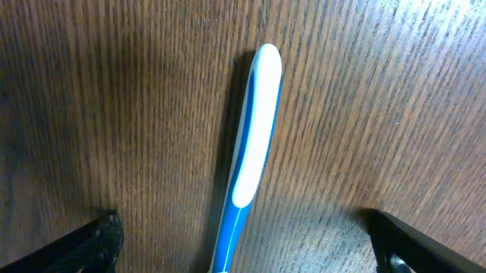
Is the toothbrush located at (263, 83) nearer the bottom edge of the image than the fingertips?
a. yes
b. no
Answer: b. no
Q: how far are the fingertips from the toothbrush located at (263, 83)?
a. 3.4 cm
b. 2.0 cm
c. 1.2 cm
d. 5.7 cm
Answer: d. 5.7 cm
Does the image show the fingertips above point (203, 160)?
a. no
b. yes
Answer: a. no
